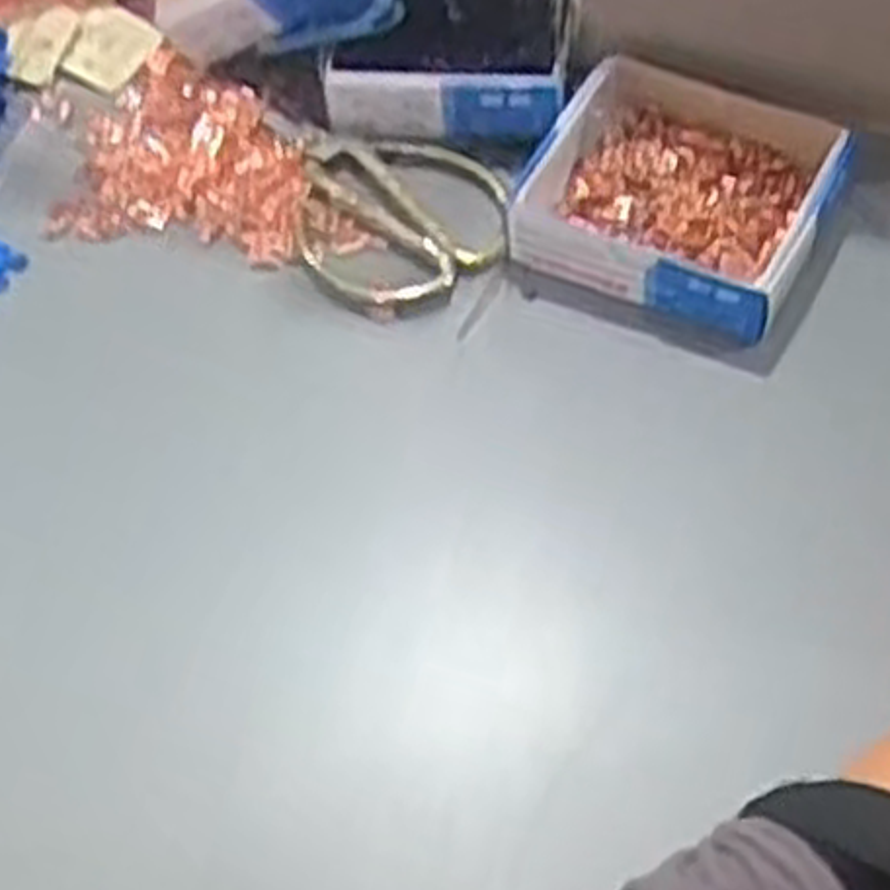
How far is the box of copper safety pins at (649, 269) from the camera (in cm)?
60.6
